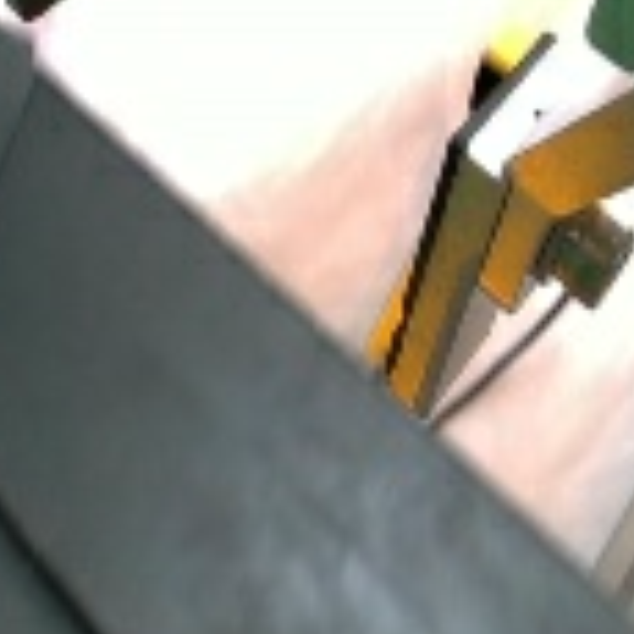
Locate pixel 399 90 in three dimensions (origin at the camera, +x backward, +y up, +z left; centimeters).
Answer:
(-63.3, 12.1, -5.7)

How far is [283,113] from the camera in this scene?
668mm

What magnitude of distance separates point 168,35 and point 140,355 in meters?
0.28

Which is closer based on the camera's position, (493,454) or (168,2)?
(493,454)

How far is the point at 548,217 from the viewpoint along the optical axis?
0.354 feet

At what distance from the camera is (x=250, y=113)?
2.237 ft

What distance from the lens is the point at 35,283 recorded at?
54.2 cm

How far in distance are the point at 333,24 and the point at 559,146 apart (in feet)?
1.91

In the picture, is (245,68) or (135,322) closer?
(135,322)

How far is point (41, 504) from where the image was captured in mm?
472

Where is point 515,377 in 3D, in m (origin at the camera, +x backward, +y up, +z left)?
(-0.607, -0.030, -0.129)

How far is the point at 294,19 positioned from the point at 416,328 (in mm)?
582

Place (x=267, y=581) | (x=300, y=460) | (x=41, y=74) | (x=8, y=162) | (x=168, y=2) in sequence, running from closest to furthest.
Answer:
(x=267, y=581), (x=300, y=460), (x=8, y=162), (x=41, y=74), (x=168, y=2)

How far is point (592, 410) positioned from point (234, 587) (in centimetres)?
25.9

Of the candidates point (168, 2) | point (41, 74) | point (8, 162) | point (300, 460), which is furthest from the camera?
point (168, 2)

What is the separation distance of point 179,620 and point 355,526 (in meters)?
0.11

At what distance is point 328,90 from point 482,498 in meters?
0.26

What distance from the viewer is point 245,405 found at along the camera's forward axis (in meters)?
0.52

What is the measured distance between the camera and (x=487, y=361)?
61.7 centimetres

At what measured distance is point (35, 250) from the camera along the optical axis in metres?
0.56

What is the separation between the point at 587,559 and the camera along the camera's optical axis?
0.59m

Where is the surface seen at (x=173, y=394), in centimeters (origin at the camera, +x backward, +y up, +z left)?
(-51.7, -3.5, 8.7)
